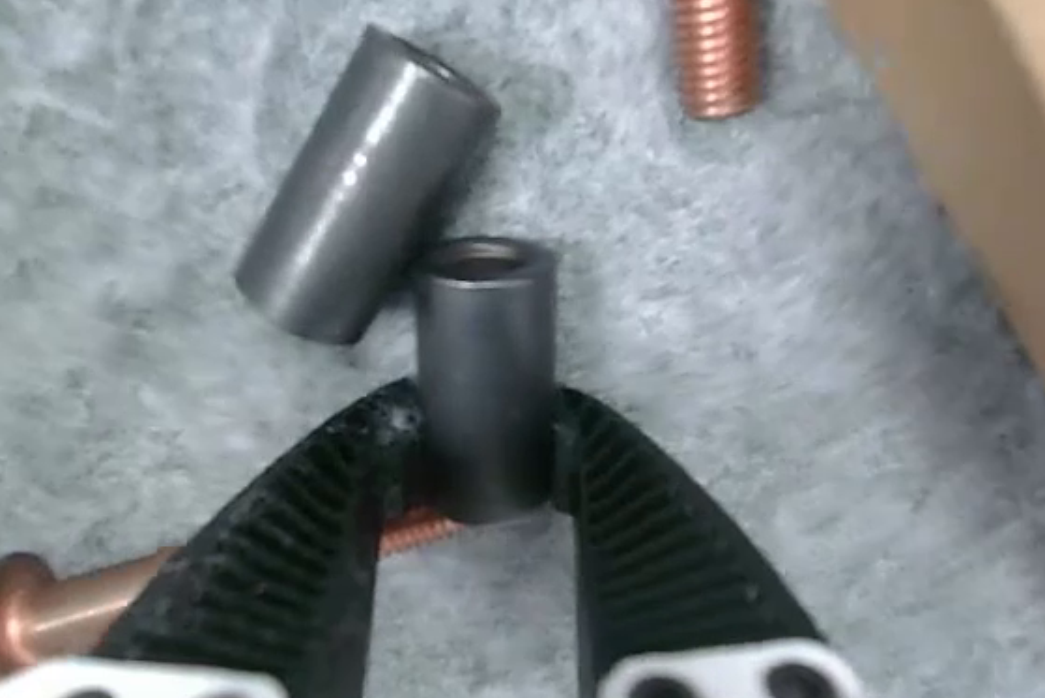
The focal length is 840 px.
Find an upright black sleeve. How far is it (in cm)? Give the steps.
Location: (483, 373)
Endpoints: (486, 238), (486, 523)
Span in pixels = 523 − 238 = 285 px
Actual span ≈ 3.6 cm
Depth = focal length × actual span ÷ span in pixels = 840 × 3.6 ÷ 285 = 10.6 cm
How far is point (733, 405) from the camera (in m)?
0.117
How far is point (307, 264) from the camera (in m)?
0.097
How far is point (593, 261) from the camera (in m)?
0.110
